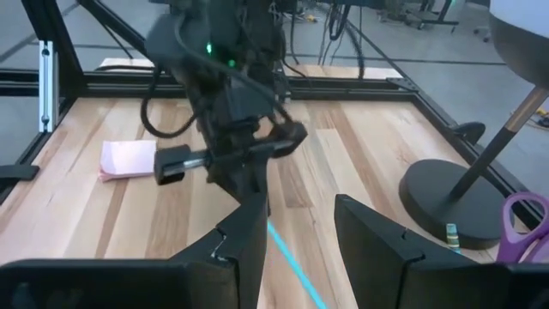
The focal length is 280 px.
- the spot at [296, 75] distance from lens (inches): 26.1
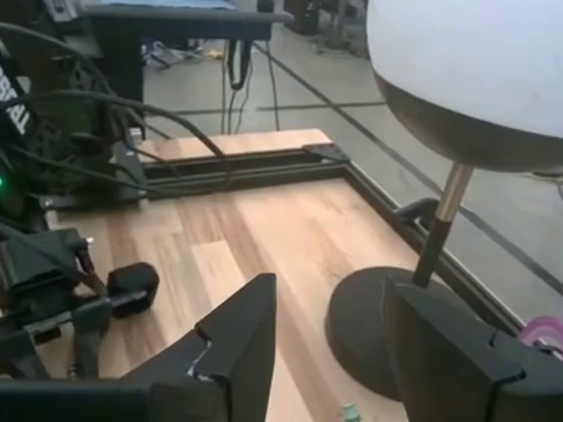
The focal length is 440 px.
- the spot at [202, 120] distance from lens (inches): 112.2
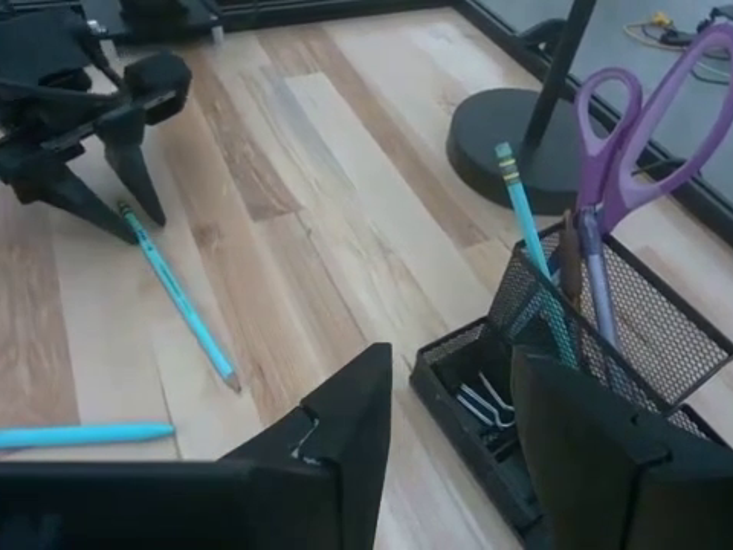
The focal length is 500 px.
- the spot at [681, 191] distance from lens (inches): 16.6
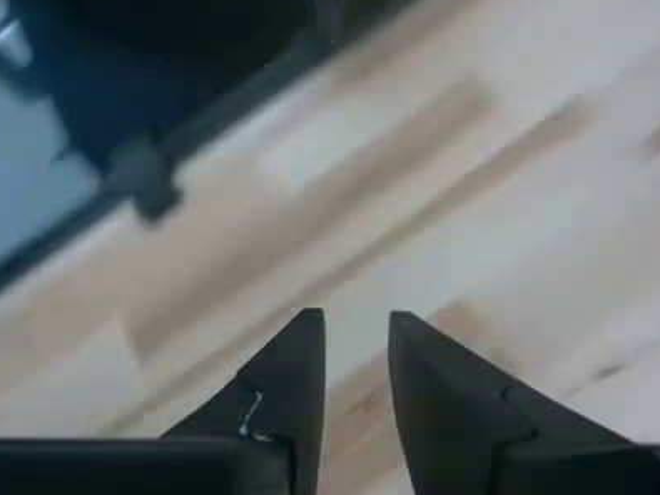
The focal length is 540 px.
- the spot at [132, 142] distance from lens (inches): 11.4
